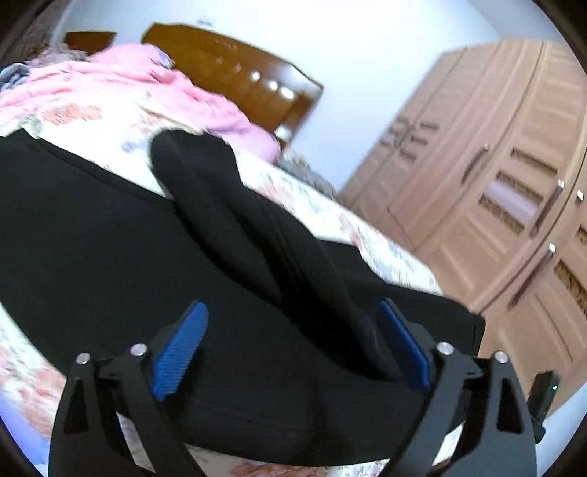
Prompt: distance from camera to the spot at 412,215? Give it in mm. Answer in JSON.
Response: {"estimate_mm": 939}

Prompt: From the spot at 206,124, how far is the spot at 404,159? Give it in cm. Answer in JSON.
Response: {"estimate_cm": 110.5}

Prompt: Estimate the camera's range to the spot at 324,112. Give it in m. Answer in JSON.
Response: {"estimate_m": 1.618}

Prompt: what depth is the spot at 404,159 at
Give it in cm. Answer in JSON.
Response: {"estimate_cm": 118.5}

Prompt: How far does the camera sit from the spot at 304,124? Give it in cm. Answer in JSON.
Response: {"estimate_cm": 168.5}

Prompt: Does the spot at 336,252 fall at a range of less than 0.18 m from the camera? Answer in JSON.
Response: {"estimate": false}

